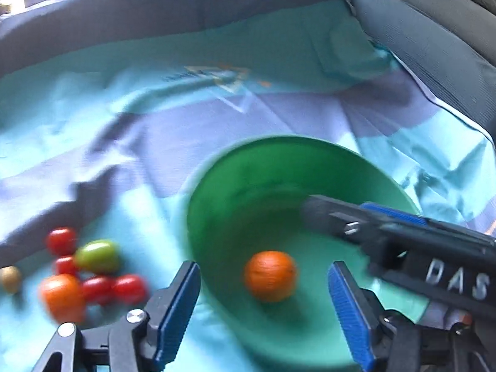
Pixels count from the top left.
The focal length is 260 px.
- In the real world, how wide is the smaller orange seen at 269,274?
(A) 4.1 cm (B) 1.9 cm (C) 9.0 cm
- A
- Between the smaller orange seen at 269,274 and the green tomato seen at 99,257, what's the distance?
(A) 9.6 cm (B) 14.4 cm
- B
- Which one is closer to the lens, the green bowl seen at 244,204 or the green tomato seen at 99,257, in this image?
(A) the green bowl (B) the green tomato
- B
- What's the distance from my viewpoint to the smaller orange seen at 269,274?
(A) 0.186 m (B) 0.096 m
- A
